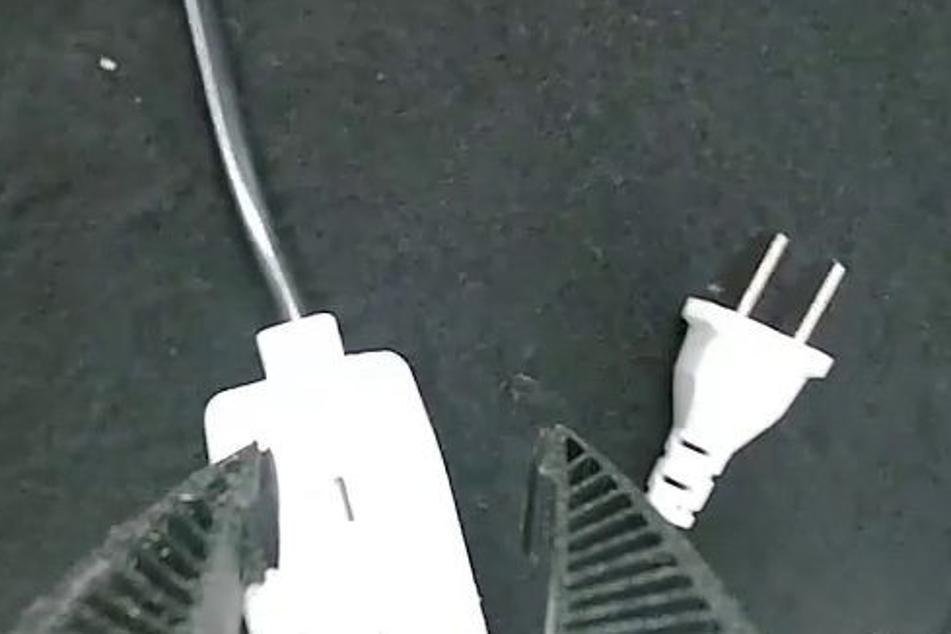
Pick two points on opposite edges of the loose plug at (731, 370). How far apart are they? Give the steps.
Actual size ~ 2.2 cm
Opposite edges: (687, 329), (781, 416)
Apparent size = sqrt((781 - 687)**2 + (416 - 329)**2) = 128 px
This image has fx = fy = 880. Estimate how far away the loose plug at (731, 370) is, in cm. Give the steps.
Distance from the camera = focal length * actual size / apparent size = 880 * 2.2 / 128 = 15.1 cm
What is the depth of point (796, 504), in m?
0.169
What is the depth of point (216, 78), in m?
0.130
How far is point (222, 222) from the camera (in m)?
0.133
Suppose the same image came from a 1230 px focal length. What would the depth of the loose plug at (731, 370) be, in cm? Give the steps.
Distance from the camera = focal length * actual size / apparent size = 1230 * 2.2 / 128 = 21.1 cm
